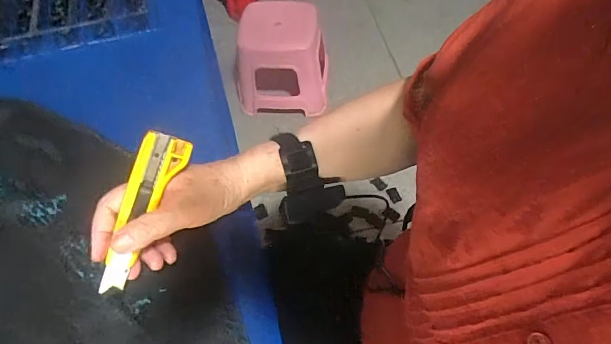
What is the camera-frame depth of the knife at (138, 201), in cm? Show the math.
Opposite edges: (170, 135), (104, 294)
Physical span across the view ≈ 15.6 cm
Span in the image = √((170 − 104)² + (294 − 135)²) = 172 px
Focal length ≈ 420 px
Depth = focal length × physical span ÷ span in the image = 420 × 15.6 ÷ 172 = 38.1 cm
